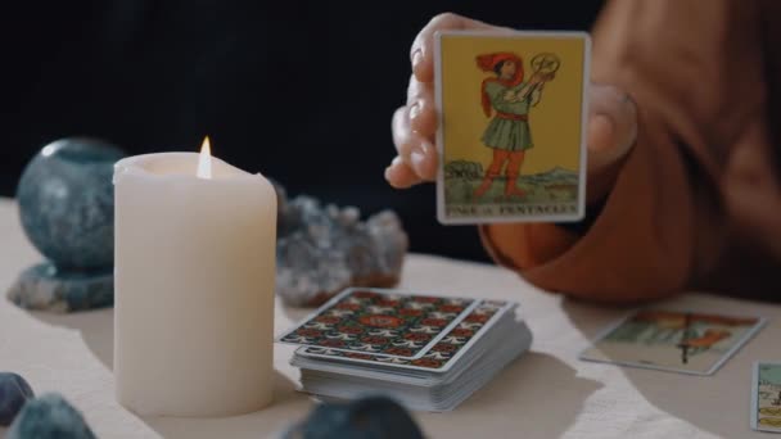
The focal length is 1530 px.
(1) More than 4 in wide: is that true of the white pillar candle? Answer in JSON.
Solution: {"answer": false}
(2) So how far away from us is the deck of tarot cards in this picture (inches)? No need to be exact. Answer in JSON.
Solution: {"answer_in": 28}
(3) Compute the depth of the white pillar candle in camera coordinates. (Unit: inches) No need to be exact. Answer in JSON.
Solution: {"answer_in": 26}
